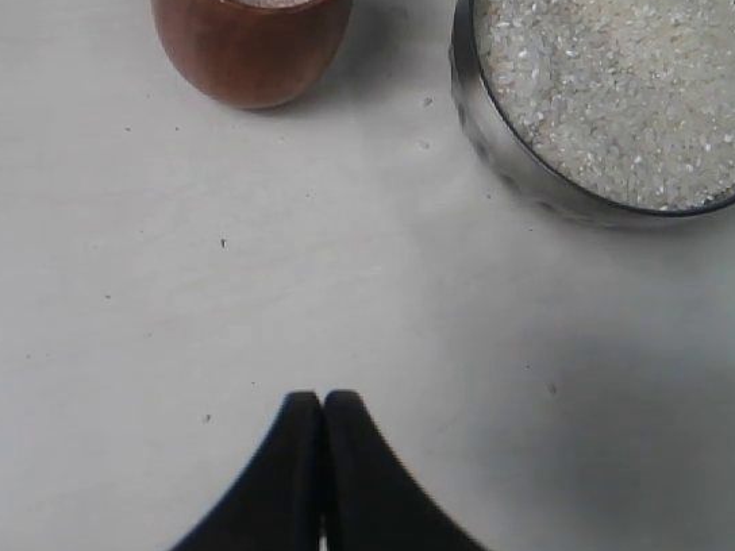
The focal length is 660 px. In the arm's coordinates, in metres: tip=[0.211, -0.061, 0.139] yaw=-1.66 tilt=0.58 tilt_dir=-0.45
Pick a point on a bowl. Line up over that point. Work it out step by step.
Bowl: at (251, 58)
Where the gripper would land: (236, 411)
Offset right in the image ≈ -0.002 m
Offset up in the image ≈ 0.123 m
Image right, in the arm's axes = (cos(yaw), sin(yaw)) = (cos(-1.66), sin(-1.66)) = (-0.089, -0.996)
Image up, in the arm's axes = (-sin(yaw), cos(yaw)) = (0.996, -0.089)
Move = offset right * image right + offset up * image up = -0.002 * (-0.089, -0.996) + 0.123 * (0.996, -0.089) = (0.123, -0.009) m
Goal = tip + move = (0.211, -0.061) + (0.123, -0.009) = (0.334, -0.070) m
Distance to move = sqrt(0.123^2 + (-0.009)^2) = 0.123 m
Lined up to begin with (within 0.02 m)? 0.123 >= 0.02, so no
